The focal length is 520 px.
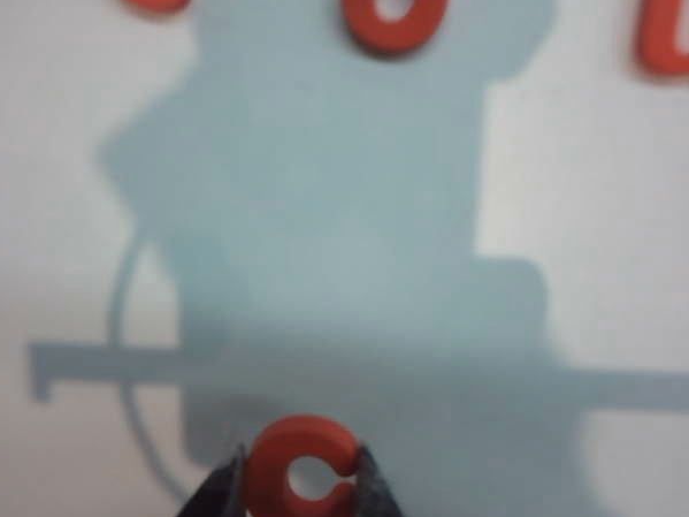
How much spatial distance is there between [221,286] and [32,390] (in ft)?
0.214

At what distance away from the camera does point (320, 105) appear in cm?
12.9

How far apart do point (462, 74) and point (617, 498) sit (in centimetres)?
12.0

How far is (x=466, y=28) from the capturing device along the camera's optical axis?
12.2cm

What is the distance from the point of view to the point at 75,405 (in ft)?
0.496

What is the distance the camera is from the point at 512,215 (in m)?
0.130

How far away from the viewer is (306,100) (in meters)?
0.129

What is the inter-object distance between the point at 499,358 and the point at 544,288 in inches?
0.86

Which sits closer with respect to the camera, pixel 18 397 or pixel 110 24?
pixel 110 24

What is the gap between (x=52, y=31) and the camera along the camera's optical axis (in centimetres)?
13.1

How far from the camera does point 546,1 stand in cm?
12.0

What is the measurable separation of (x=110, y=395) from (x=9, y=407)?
3.2 centimetres

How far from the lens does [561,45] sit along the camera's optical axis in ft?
0.398

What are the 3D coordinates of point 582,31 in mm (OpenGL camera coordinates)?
(55, 52, -120)

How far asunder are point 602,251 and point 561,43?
0.051 meters

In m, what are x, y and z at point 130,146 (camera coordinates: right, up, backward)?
(-0.055, 0.029, -0.135)

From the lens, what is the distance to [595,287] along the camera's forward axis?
132 mm

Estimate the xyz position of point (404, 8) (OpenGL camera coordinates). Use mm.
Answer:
(14, 58, -122)

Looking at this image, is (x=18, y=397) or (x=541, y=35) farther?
(x=18, y=397)

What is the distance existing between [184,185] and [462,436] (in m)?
0.100

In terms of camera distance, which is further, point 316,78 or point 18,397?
point 18,397
